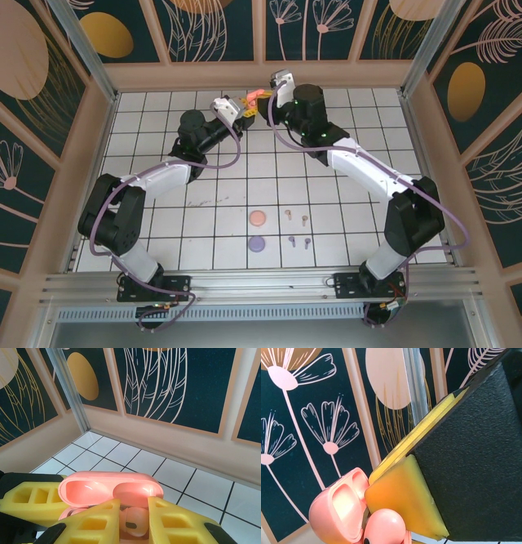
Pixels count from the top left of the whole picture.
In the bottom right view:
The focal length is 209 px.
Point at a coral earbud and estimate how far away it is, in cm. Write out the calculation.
Location: (384, 529)
Endpoints: (364, 533), (405, 529)
Apparent size = √((405 − 364)² + (533 − 529)²) = 41 px
Real size ≈ 1.5 cm
Distance from the camera = focal length × real size / apparent size = 209 × 1.5 / 41 = 7.6 cm
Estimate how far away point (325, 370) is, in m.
0.468
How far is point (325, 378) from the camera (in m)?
0.470
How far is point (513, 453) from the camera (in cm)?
6.2
